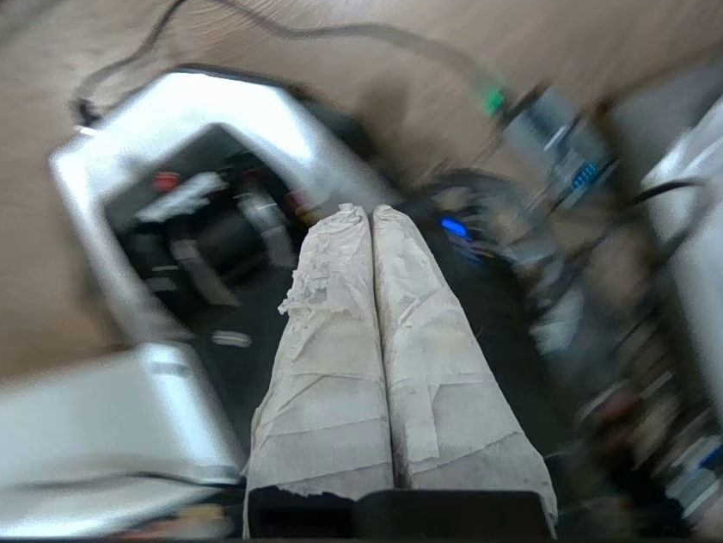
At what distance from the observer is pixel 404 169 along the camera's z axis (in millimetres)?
1052

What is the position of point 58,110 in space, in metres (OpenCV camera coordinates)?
(-0.560, -0.298, 0.983)

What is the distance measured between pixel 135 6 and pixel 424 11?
0.490m

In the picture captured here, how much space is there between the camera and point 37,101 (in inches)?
38.29

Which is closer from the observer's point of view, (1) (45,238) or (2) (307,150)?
(2) (307,150)

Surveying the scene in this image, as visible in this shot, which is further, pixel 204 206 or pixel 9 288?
pixel 9 288

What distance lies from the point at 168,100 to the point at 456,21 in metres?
0.504

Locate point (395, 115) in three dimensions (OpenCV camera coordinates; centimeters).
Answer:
(6.1, -28.3, 101.3)

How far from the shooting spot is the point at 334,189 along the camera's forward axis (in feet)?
2.690

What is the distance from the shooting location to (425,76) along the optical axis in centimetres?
98.3

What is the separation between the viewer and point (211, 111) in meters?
0.756

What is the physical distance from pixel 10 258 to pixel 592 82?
1196 millimetres

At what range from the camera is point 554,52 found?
3.194 feet

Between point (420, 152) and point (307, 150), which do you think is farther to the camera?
point (420, 152)

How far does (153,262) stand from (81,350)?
20.60 inches

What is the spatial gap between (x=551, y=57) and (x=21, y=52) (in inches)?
36.63

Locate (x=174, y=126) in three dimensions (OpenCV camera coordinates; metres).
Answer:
(-0.263, -0.205, 0.762)

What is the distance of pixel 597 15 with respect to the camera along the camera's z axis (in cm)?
94.9

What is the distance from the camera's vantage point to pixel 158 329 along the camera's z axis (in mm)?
909

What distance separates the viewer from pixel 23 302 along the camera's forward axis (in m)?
1.178

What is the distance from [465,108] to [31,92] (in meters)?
0.792
